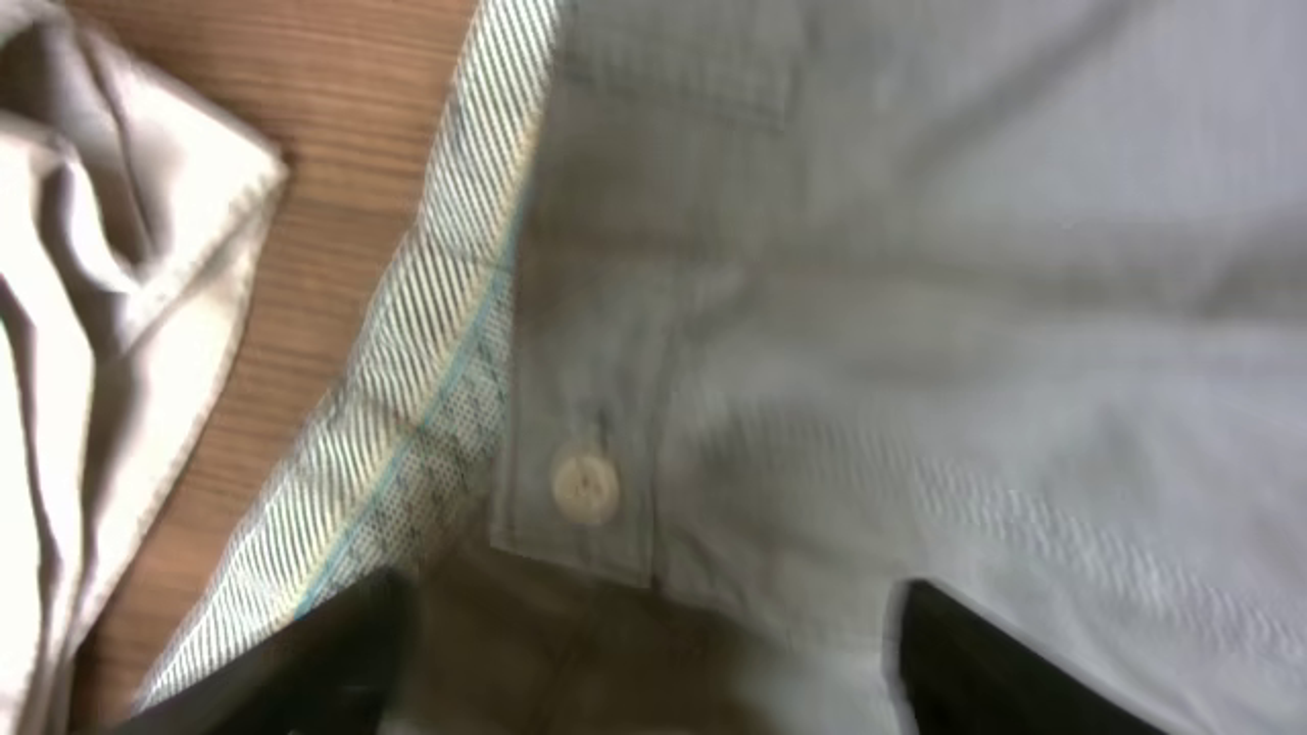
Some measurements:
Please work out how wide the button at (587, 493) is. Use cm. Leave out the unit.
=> 1.5
